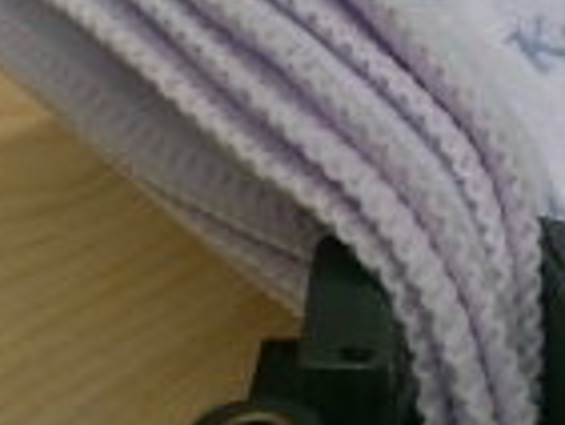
Prompt: I'd like the distance from the camera to the spot at pixel column 318, row 246. I need it in mm. Roughly is fine.
Response: around 94 mm

Prompt: What is the depth value of the spot at pixel column 118, row 270, in mm? Roughly is fine.
Response: around 195 mm

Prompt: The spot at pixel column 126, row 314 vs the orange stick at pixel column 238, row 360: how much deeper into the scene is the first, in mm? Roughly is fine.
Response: I'd need a view that shows the orange stick, and this one doesn't.

